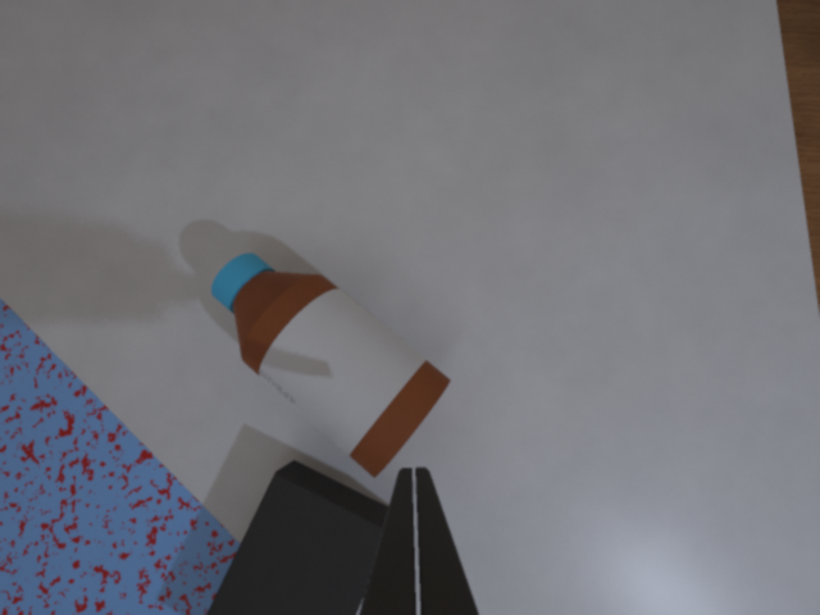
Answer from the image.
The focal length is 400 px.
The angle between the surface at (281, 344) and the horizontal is 14°.
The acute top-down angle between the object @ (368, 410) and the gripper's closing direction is 41°.
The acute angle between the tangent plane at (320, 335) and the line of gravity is 76°.
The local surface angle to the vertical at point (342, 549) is 90°.
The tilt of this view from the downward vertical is 10°.
